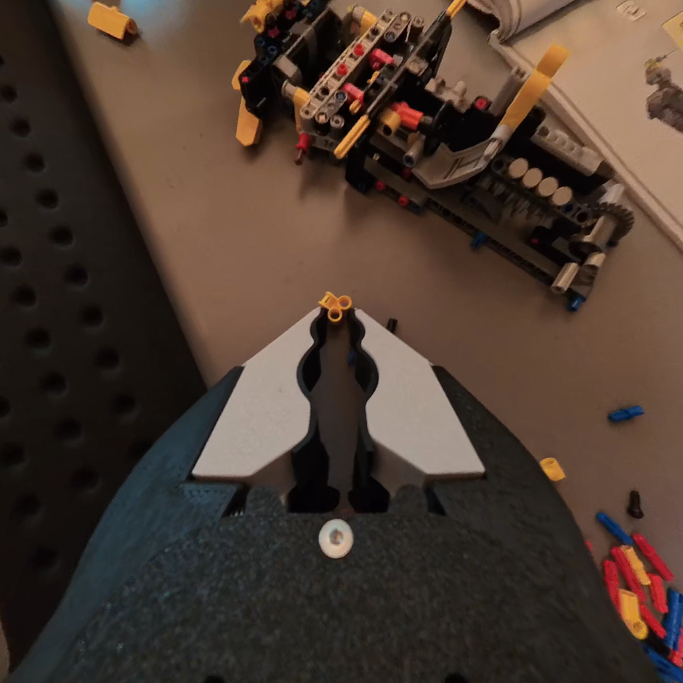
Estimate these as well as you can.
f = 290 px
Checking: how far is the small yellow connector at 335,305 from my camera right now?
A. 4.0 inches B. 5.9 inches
B.
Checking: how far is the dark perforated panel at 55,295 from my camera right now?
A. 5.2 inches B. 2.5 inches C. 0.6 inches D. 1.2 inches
A.
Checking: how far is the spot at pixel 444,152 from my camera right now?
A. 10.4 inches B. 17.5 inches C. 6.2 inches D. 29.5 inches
C.
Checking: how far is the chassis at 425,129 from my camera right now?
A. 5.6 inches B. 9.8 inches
A.
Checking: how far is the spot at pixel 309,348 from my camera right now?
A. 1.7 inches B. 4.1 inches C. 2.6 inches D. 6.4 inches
B.
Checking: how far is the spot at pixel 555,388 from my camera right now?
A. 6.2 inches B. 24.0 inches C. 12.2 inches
A.
